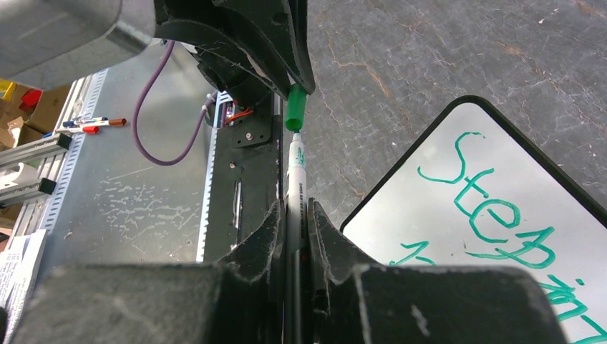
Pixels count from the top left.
- What's the camera's distance to point (263, 297)? Roughly is fine.
- 0.06 meters
- What's the camera's distance to point (260, 242)? Roughly is fine.
- 0.09 meters
- What's the camera's distance to point (399, 199)? Roughly is fine.
- 0.29 meters
